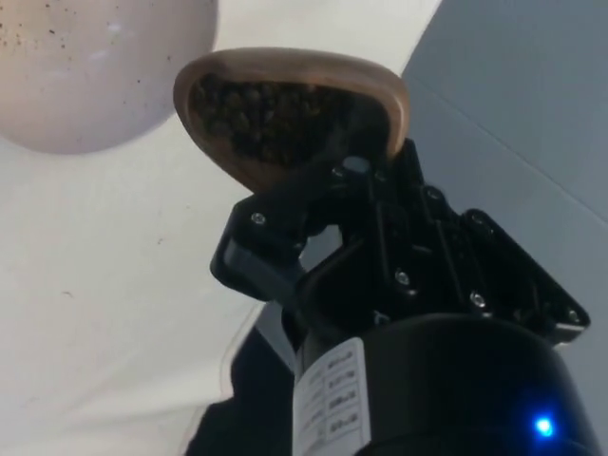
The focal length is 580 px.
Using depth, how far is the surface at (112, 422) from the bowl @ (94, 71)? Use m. 0.46 m.
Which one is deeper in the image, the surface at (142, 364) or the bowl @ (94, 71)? The surface at (142, 364).
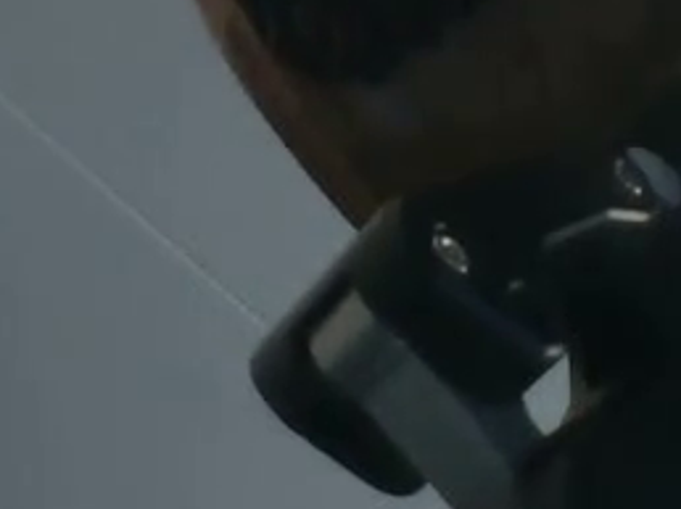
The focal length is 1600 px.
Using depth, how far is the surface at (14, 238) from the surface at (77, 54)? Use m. 0.17 m.
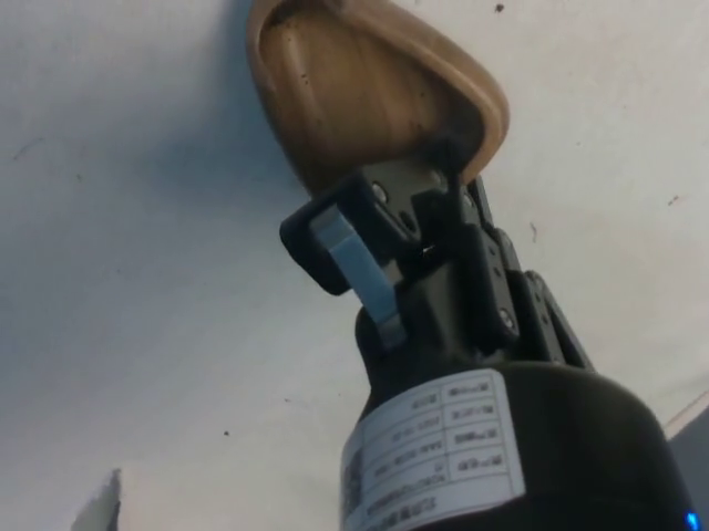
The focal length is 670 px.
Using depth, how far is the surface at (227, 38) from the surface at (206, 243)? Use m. 0.09 m.
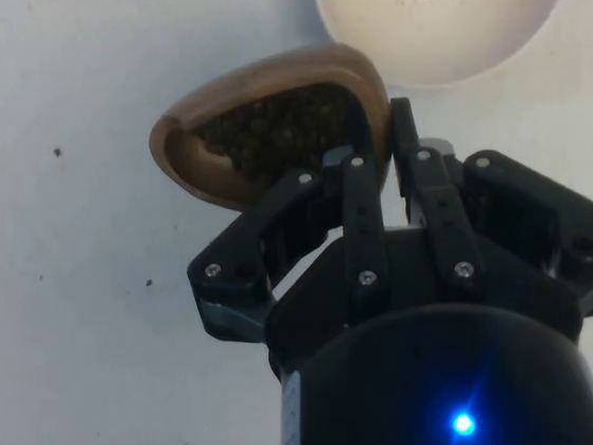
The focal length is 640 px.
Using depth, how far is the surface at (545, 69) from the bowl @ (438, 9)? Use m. 0.08 m.
